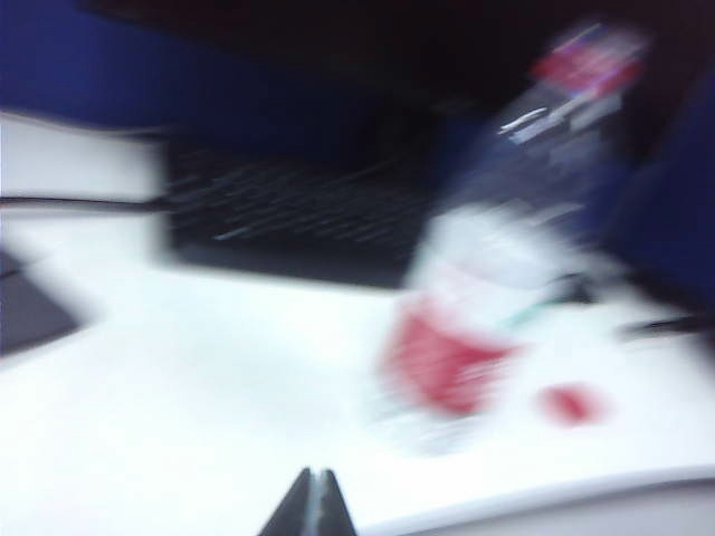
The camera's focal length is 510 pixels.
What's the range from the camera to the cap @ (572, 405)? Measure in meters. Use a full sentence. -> The cap @ (572, 405) has a depth from the camera of 0.372m.
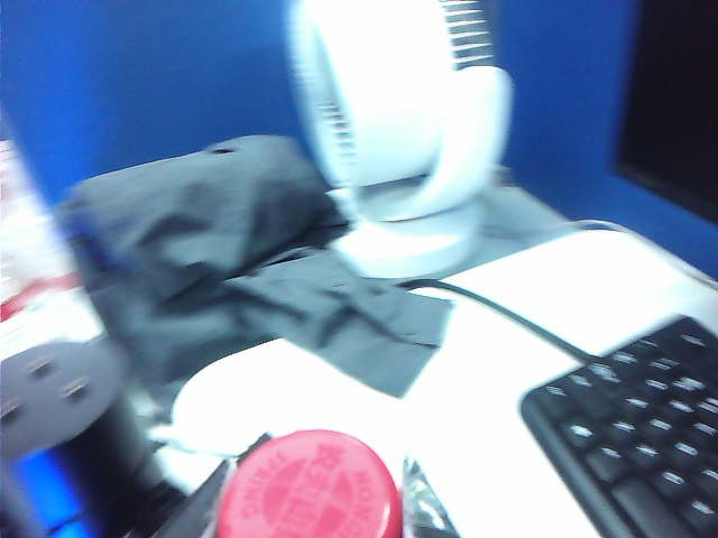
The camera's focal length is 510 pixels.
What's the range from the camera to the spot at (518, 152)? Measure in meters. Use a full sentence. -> The spot at (518, 152) has a depth from the camera of 0.707m.
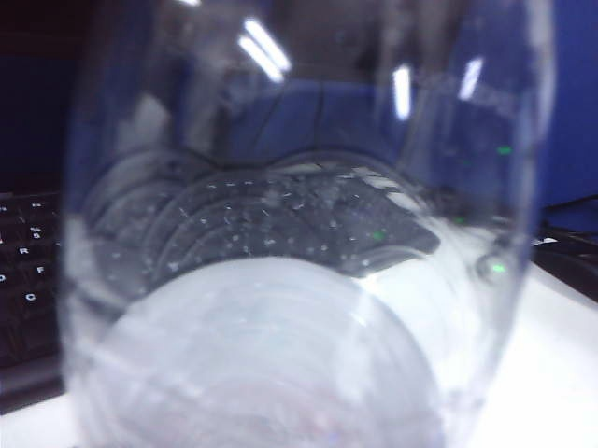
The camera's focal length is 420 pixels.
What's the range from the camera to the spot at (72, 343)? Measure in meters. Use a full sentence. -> The spot at (72, 343) has a depth from the camera of 0.215m.
